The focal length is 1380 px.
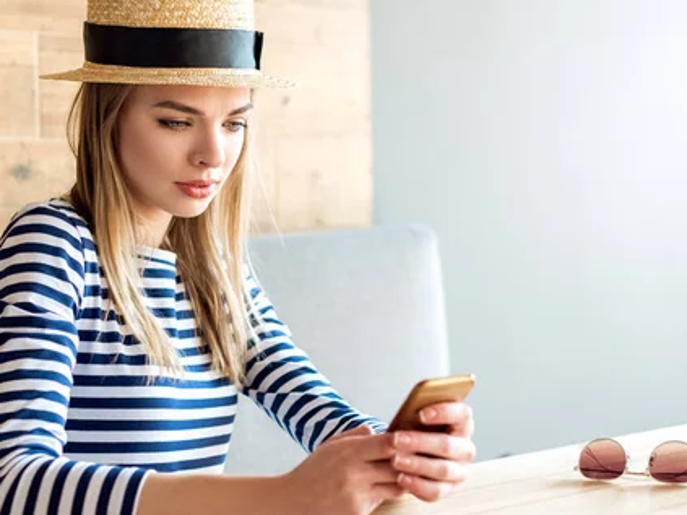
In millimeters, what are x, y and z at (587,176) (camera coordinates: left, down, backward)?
(-546, -182, -3096)

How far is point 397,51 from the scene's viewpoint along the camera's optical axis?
9.11ft

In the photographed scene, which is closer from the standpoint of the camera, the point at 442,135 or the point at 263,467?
the point at 263,467

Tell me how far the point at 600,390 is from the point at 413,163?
2.52 ft

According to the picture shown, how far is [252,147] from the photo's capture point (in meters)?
1.68

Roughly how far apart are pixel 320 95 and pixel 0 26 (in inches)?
26.6

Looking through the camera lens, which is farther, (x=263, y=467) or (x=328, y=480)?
(x=263, y=467)

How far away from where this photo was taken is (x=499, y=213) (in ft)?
9.67

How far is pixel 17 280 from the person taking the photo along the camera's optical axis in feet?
4.55

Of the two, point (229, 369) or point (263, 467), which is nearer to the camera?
point (229, 369)

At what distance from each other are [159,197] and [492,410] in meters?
1.56

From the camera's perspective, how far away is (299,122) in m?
2.60

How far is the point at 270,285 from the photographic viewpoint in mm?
2259

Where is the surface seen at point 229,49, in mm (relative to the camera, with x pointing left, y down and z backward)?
(130, -237, -1578)

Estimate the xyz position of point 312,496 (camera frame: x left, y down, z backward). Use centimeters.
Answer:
(3, 20, -118)

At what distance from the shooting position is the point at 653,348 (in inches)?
129

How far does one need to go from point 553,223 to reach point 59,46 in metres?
1.25

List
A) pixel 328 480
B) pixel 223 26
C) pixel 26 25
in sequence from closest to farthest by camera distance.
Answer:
pixel 328 480 < pixel 223 26 < pixel 26 25

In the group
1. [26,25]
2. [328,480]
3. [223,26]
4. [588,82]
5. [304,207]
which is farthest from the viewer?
[588,82]

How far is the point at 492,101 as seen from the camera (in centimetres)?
291

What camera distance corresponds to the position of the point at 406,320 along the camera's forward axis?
2.48 m

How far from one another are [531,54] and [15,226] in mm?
1735

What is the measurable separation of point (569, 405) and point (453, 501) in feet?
5.91
